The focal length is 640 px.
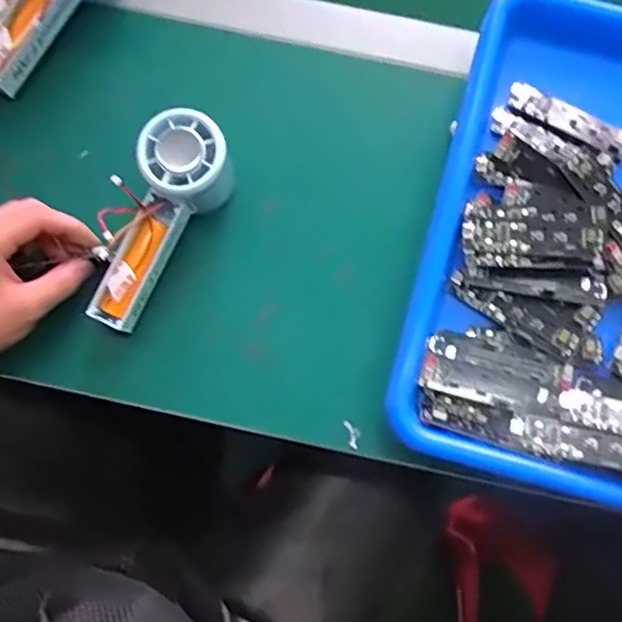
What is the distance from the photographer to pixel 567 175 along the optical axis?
1.391ft

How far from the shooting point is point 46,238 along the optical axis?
16.87 inches

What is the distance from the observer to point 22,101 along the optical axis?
48.9 centimetres

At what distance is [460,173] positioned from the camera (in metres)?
0.427

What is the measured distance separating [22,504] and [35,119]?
12.04 inches

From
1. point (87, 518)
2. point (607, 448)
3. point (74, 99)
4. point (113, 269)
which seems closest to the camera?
point (607, 448)

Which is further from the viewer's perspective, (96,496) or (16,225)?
(96,496)

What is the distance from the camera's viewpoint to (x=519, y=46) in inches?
19.13

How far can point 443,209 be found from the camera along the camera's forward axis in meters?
0.426

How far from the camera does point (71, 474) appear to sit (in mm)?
544

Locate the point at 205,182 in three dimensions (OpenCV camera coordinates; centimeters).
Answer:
(-6.9, -8.4, 42.0)

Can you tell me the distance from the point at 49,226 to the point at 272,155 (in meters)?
0.273

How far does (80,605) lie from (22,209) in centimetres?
26.1

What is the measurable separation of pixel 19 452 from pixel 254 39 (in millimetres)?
391

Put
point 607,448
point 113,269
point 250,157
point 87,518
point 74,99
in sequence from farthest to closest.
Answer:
point 250,157
point 87,518
point 74,99
point 113,269
point 607,448

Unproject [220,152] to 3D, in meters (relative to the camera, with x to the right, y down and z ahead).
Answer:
(-0.058, -0.101, 0.413)

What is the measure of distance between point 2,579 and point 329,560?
0.770ft

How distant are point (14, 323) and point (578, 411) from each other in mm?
364

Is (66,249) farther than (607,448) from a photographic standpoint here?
Yes

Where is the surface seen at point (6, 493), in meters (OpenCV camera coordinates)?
(-0.246, 0.148, 0.513)

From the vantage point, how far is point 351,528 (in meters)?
0.503

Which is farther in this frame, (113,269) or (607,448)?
(113,269)

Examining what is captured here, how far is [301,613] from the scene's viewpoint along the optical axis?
0.471 metres
